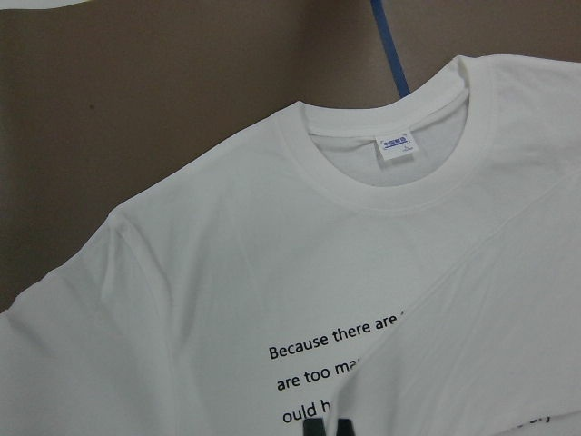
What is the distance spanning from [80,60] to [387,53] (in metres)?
0.286

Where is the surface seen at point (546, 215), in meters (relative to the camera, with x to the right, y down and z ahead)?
(0.206, -0.001, 0.340)

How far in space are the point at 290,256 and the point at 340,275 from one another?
0.043m

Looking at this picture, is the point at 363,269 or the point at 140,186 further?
the point at 140,186

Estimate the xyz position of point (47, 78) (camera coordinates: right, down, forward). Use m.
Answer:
(-0.227, -0.129, 0.390)

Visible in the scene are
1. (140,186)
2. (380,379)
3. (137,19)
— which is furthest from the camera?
(137,19)

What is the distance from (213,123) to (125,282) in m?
0.154

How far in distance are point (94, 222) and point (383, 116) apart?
0.263 meters

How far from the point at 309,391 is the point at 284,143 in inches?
7.91

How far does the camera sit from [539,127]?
0.360 meters

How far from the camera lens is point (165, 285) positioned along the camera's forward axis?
13.24 inches

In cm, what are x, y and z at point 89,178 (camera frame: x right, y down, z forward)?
(-17.5, -3.3, 36.4)

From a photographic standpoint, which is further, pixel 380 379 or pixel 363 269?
pixel 363 269

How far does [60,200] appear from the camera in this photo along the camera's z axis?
1.179 ft

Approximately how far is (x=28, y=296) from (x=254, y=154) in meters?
0.217

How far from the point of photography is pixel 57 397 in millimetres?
318

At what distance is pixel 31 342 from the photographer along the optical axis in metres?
0.330

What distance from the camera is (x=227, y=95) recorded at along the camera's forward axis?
14.94 inches

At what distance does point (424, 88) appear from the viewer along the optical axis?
1.225 feet

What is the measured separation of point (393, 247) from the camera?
33.7cm

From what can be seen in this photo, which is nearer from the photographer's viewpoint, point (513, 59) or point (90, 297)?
point (90, 297)

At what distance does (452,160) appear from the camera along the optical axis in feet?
1.166

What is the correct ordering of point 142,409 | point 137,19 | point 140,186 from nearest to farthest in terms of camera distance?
point 142,409 → point 140,186 → point 137,19
